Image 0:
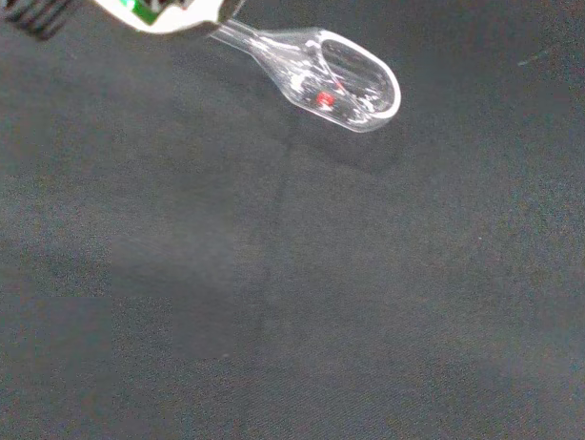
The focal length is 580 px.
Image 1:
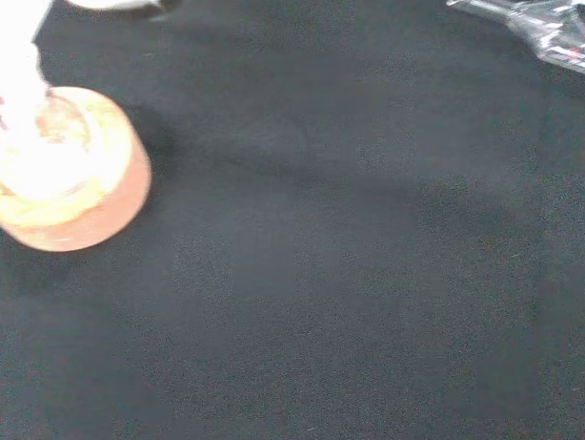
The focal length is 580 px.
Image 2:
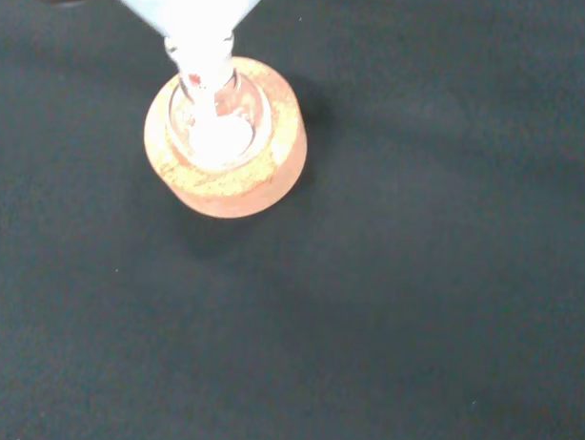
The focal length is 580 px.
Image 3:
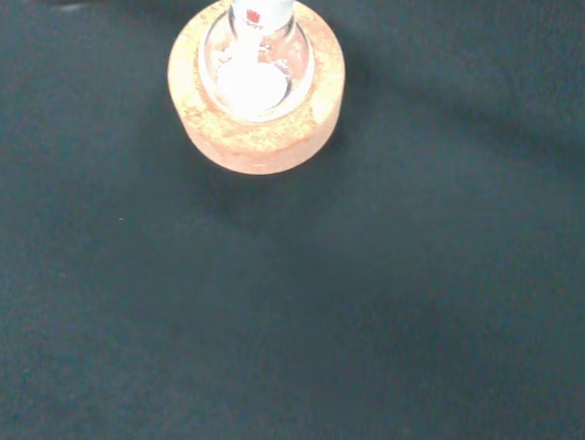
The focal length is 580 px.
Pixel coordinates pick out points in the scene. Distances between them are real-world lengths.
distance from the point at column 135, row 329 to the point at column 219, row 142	9.1 cm.
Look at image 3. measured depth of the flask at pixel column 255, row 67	24.5 cm.
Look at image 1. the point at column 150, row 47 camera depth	34.6 cm.
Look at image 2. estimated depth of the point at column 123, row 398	27.9 cm.
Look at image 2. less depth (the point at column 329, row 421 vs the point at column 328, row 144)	The point at column 329, row 421.
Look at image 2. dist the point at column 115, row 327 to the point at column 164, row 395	4.2 cm.
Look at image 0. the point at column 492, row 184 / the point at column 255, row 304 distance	13.9 cm.
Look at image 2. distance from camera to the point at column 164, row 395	27.7 cm.
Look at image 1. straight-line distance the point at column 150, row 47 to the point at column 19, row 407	20.7 cm.
